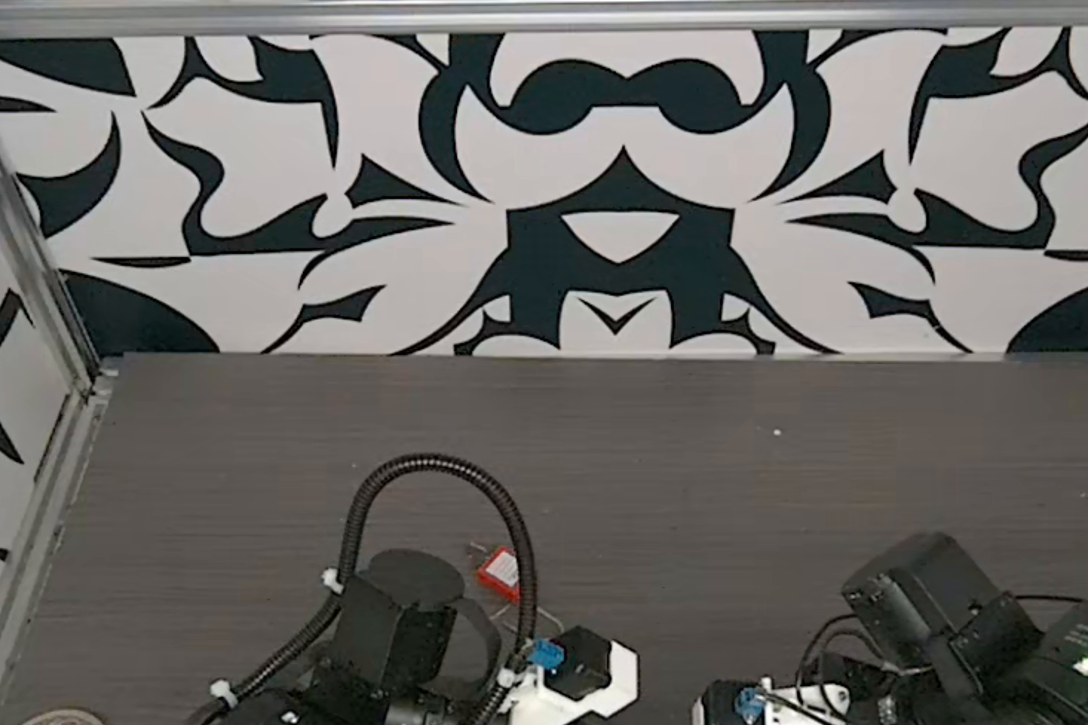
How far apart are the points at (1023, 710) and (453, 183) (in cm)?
79.8
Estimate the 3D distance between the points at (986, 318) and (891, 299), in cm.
10.7
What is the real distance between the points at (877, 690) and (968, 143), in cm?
66.0
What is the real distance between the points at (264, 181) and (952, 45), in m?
0.660
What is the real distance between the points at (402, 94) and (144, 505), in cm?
51.3
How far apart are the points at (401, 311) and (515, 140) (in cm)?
24.4
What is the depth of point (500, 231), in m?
1.165
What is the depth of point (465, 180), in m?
1.129
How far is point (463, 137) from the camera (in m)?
1.086
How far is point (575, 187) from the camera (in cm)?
112.0
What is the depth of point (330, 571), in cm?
63.0
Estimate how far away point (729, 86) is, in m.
1.050
